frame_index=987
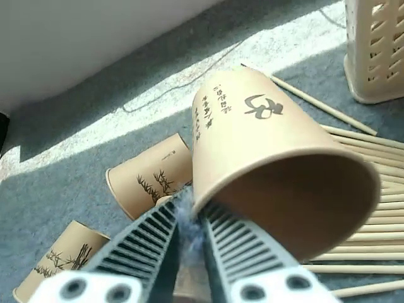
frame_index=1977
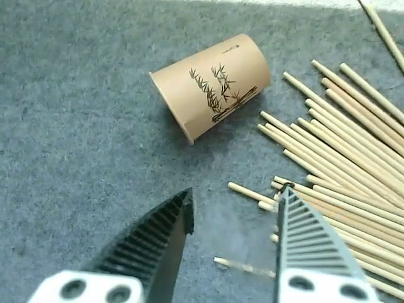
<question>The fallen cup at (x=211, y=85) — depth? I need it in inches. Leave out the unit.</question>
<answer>9</answer>
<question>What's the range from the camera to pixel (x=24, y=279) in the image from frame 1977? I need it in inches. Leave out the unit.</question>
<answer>12</answer>
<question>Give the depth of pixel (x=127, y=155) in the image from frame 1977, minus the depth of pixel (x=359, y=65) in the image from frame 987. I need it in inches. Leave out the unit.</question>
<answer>2</answer>
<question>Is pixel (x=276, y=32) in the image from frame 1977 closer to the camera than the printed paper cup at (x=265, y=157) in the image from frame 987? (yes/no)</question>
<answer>No</answer>
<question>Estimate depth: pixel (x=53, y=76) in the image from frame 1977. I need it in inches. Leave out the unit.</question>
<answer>13</answer>
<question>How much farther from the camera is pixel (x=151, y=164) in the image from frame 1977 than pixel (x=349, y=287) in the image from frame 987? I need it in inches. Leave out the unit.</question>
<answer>2</answer>
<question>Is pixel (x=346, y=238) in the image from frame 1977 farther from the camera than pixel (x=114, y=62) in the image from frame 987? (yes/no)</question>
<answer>No</answer>
